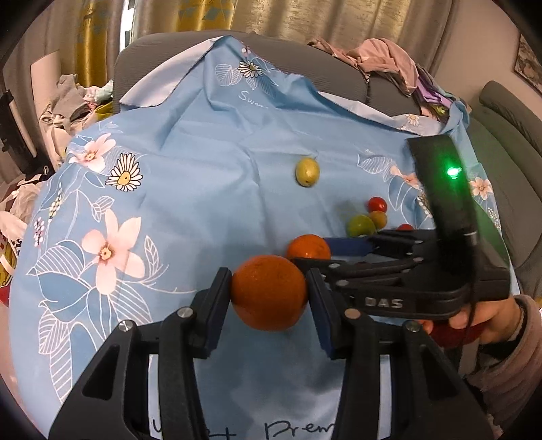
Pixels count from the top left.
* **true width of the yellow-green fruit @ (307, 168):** 3.3 centimetres
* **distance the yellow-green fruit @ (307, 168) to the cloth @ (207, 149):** 13.5 centimetres
